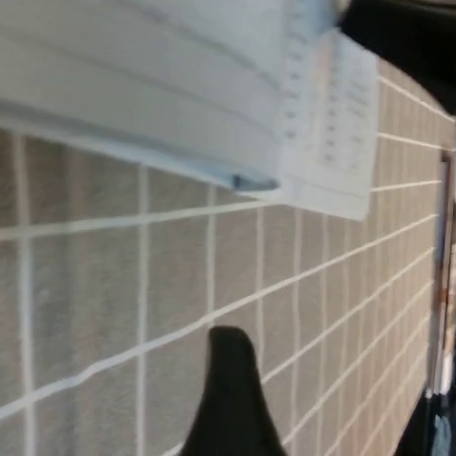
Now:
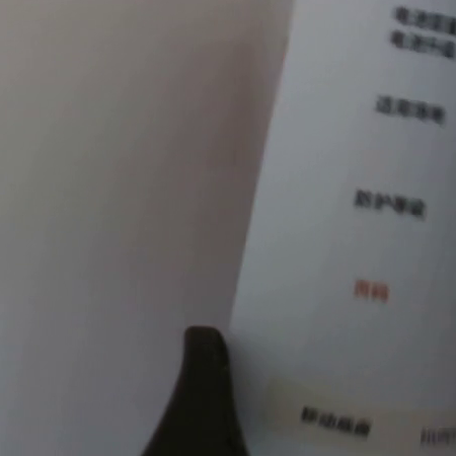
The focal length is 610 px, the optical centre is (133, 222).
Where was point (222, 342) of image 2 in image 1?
on the gripper
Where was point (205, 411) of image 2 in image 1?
on the gripper
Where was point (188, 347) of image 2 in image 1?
on the gripper
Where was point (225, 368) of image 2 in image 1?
on the gripper
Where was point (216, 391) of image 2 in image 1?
on the gripper
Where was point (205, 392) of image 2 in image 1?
on the gripper
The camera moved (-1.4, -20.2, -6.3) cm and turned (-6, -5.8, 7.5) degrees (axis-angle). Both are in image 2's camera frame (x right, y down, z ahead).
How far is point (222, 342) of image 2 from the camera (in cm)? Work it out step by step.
In image 1: it moves with the camera, so can't triangulate
Depth ≈ 10.6 cm
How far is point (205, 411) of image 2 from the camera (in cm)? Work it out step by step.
In image 1: it moves with the camera, so can't triangulate
Depth ≈ 8.2 cm
